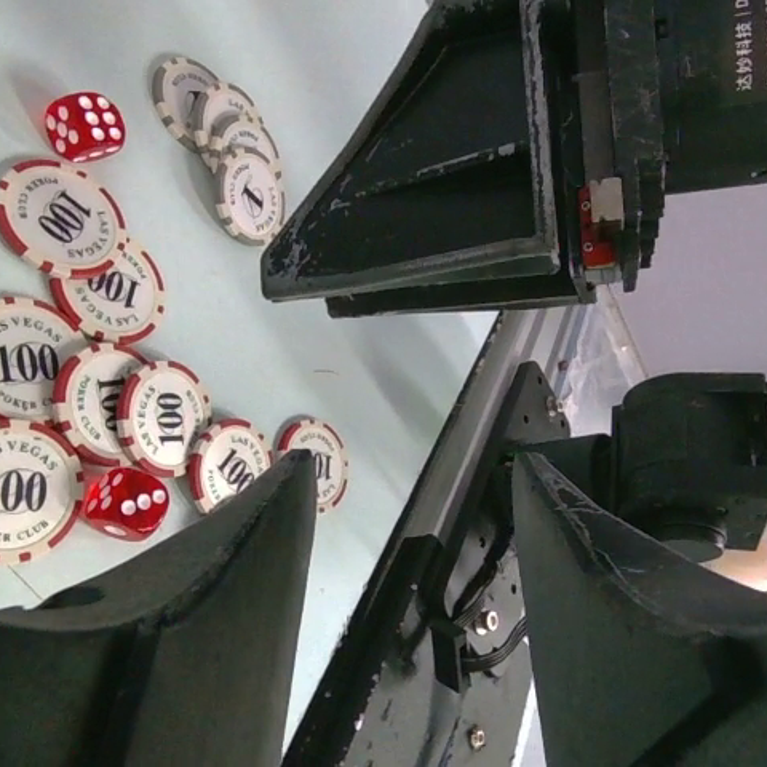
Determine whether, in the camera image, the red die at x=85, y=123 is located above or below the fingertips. The red die at x=85, y=123 appears above the fingertips in the camera image.
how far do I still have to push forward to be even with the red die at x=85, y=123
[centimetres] About 12.1 cm.
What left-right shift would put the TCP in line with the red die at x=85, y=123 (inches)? I'd say 4.1 in to the left.
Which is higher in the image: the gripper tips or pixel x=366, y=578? In the image, the gripper tips appear higher than pixel x=366, y=578.
